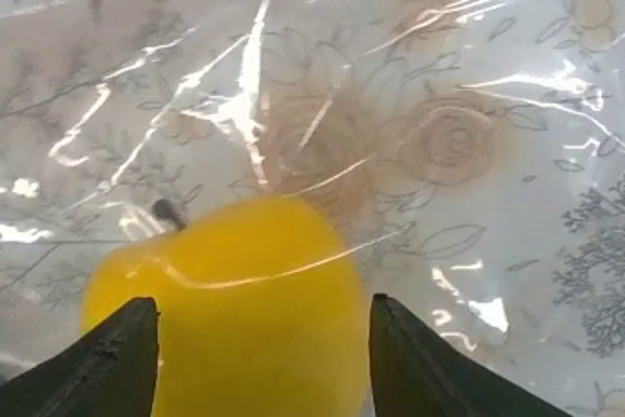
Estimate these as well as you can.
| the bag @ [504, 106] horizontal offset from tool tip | Right 3 inches. |
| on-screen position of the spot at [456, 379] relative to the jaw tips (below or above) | Below. |
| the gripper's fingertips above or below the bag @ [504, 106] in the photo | Below. |
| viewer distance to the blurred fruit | 7 inches. |
